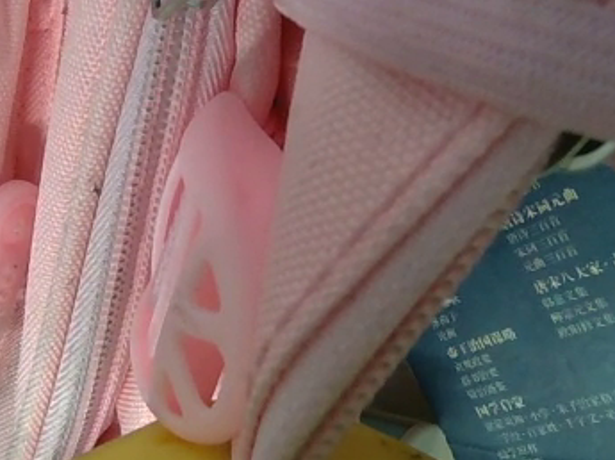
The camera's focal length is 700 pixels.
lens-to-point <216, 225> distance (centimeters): 7.9
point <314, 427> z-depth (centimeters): 6.3
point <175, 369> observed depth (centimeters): 8.2
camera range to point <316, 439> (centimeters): 6.4
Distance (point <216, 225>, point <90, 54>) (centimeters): 3.6
